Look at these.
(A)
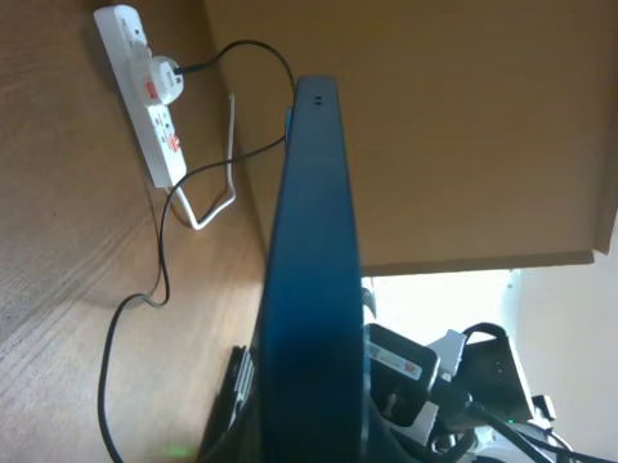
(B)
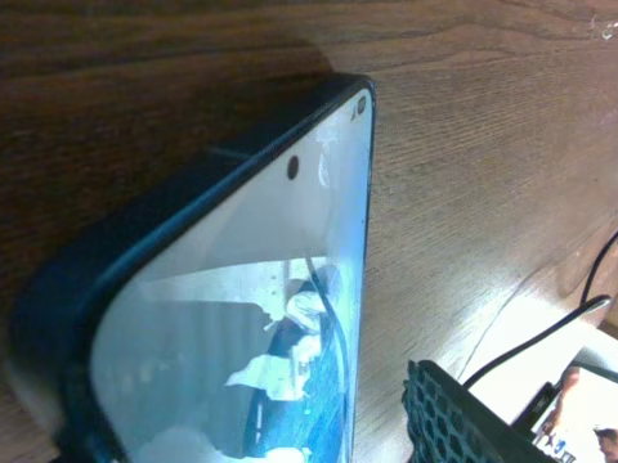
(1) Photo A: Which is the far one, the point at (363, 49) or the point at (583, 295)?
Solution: the point at (583, 295)
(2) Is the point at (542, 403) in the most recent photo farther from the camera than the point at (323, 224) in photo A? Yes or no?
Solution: yes
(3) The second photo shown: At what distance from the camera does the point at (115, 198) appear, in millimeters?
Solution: 65 mm
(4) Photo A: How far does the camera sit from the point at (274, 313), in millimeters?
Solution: 64 mm
